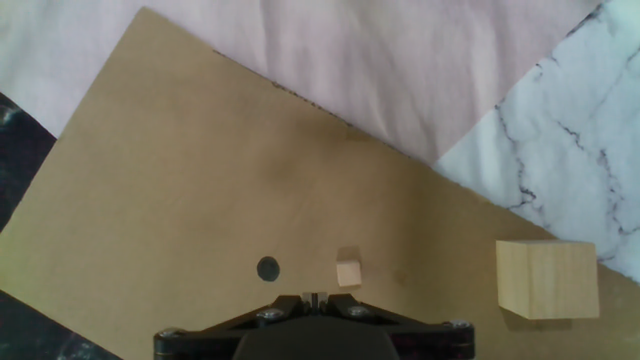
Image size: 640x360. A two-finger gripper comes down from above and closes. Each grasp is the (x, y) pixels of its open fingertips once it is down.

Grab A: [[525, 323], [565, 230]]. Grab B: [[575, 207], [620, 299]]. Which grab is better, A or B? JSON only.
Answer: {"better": "A", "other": "slips"}

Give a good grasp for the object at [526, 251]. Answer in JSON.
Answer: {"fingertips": [[534, 230], [553, 322]]}

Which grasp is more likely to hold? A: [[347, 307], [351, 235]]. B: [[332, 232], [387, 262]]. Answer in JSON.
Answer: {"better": "A", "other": "slips"}

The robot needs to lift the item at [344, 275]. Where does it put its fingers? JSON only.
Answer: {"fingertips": [[325, 272], [369, 269]]}

